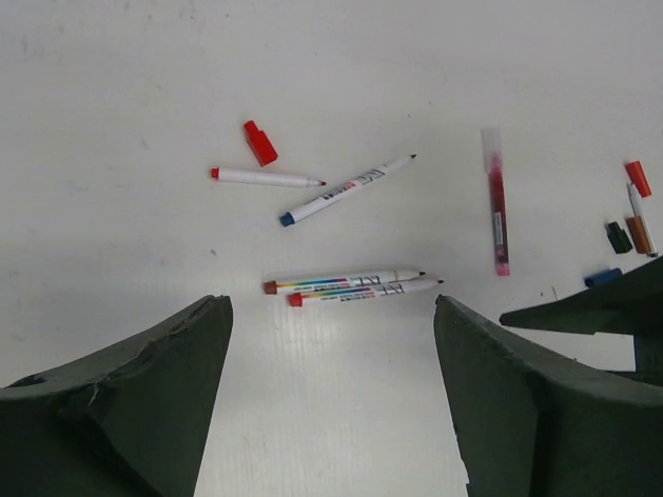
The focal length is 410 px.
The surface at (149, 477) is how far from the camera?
8.5 centimeters.
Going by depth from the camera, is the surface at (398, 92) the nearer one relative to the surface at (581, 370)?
No.
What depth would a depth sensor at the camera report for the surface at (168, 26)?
30.9 centimeters.
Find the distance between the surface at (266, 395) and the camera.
29.7 centimeters.
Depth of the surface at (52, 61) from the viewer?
28.0 centimeters.
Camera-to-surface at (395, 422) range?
32.7 centimeters.
